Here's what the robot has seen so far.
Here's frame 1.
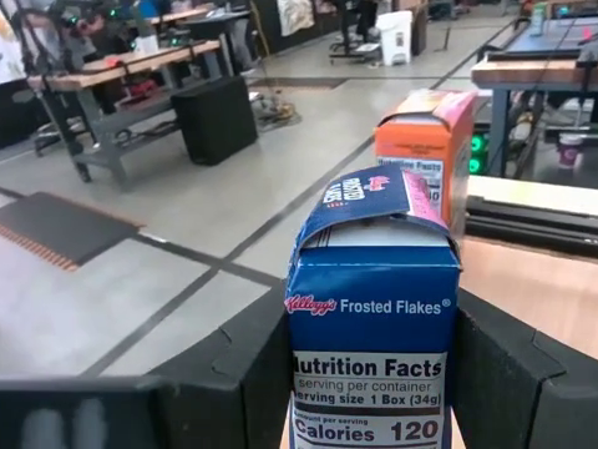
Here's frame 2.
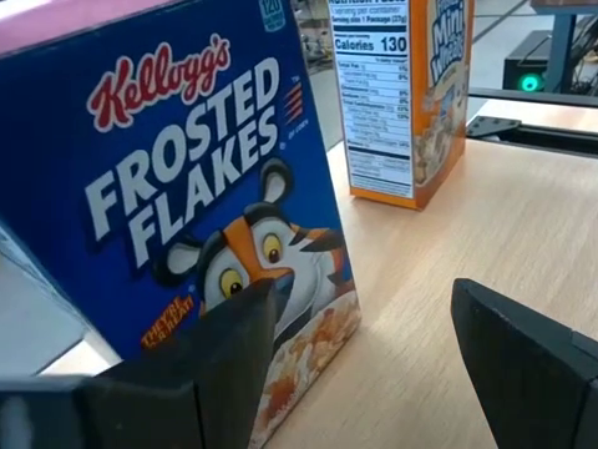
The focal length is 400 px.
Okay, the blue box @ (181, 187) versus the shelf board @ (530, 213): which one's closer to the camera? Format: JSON {"result": "blue box"}
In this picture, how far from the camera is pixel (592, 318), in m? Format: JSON {"result_m": 0.13}
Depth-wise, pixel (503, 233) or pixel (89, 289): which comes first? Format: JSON {"result": "pixel (89, 289)"}
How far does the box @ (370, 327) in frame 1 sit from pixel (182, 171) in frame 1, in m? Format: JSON {"result_m": 3.43}
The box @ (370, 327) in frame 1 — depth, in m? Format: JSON {"result_m": 0.08}
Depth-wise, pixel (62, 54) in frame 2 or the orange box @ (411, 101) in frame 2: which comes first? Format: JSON {"result": "pixel (62, 54) in frame 2"}
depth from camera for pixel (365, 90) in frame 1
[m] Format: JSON {"result_m": 4.55}
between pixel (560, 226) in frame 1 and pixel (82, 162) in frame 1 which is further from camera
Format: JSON {"result": "pixel (82, 162) in frame 1"}
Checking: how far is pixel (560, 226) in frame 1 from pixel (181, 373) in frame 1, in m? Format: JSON {"result_m": 0.59}
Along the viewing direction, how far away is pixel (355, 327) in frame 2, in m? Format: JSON {"result_m": 0.16}
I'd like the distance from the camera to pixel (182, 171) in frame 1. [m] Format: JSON {"result_m": 3.35}
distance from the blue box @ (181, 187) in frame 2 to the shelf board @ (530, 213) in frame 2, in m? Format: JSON {"result_m": 0.17}
